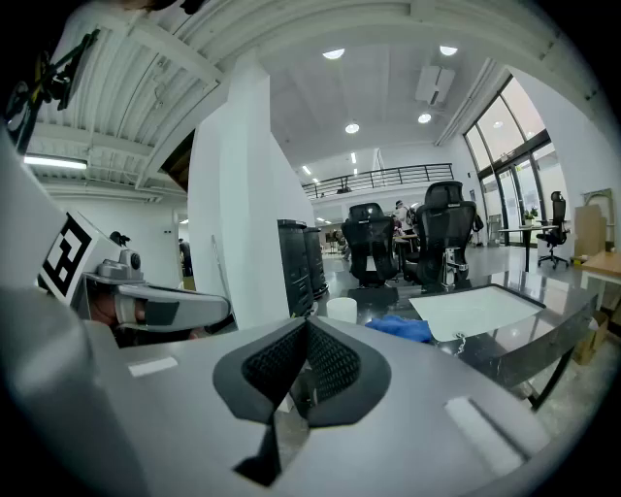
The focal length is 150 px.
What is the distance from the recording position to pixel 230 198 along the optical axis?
2.201 ft

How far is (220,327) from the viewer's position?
1321 millimetres

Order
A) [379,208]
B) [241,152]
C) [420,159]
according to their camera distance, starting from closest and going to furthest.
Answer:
[241,152], [379,208], [420,159]

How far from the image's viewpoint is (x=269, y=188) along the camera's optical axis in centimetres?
79.9

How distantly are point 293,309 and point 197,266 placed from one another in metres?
1.01

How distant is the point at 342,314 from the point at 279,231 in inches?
37.23

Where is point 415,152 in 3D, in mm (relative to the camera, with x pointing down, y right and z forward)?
(-3881, 4372, 4675)

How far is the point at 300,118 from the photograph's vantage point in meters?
4.39

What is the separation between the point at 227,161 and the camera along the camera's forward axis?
668 millimetres

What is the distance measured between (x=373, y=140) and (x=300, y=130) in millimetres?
3007

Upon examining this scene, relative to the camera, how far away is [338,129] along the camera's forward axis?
15.688 feet

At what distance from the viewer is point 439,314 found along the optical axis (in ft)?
1.10

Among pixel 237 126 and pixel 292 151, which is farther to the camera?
pixel 292 151

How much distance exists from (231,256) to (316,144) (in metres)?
6.46

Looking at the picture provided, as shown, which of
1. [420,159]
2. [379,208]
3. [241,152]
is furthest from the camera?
[420,159]

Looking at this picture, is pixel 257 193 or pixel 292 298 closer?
pixel 257 193

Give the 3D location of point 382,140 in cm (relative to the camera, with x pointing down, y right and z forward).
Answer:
(-442.9, 302.3, 494.9)

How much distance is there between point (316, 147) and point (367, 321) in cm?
683.6

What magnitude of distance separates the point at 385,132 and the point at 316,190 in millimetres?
3853

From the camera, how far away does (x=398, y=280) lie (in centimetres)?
151.9

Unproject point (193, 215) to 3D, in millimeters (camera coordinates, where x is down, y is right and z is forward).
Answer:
(-295, -1124, 1181)

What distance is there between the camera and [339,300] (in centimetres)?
39.5

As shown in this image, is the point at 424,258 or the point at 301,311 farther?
the point at 301,311
